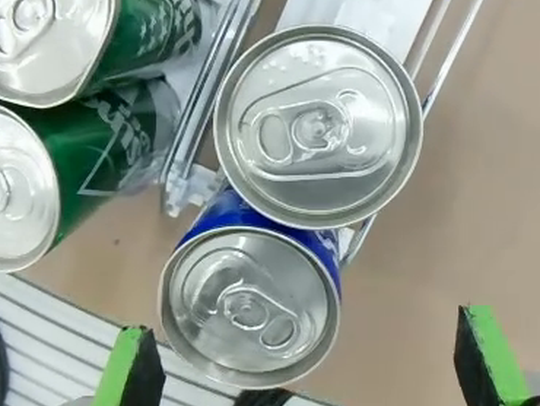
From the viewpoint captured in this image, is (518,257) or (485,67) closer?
(485,67)

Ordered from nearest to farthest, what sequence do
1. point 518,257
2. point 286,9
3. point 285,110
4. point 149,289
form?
point 285,110 → point 286,9 → point 518,257 → point 149,289

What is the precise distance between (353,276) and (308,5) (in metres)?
0.147

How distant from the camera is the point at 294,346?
14.8 cm

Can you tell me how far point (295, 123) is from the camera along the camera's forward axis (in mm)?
127

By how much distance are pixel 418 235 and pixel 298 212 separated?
16.5 centimetres

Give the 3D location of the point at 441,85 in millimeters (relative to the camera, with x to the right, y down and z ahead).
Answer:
(86, -60, 255)

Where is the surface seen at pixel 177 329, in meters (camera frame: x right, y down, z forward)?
(-0.027, 0.036, 0.149)

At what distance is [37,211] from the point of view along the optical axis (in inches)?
5.63

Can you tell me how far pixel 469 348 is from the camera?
126 millimetres

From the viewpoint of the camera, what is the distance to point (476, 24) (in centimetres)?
24.4

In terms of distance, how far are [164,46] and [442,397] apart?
0.875ft

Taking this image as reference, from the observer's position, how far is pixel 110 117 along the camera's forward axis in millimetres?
181

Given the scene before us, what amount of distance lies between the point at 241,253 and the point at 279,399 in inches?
14.89

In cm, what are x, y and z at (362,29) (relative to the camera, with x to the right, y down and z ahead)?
(4.4, -8.4, 24.5)

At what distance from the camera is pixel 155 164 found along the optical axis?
0.244 metres

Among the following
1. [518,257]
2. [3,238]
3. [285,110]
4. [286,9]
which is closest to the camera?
[285,110]

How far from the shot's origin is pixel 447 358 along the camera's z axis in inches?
11.88

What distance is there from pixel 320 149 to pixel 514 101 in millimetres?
175

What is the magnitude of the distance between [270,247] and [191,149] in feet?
0.469

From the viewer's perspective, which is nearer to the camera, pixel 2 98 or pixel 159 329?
pixel 2 98

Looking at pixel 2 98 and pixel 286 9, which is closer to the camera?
pixel 2 98

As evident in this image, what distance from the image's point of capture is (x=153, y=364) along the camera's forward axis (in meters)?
0.135
